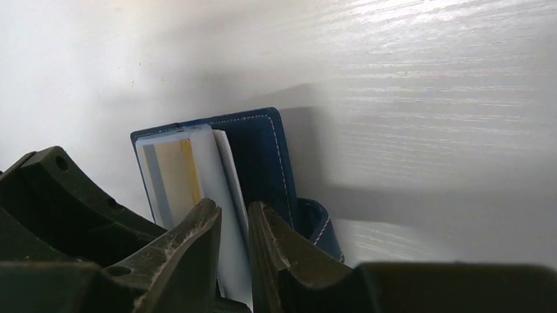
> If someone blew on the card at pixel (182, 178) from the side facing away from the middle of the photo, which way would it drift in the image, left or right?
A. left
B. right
B
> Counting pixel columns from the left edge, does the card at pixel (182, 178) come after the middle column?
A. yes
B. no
B
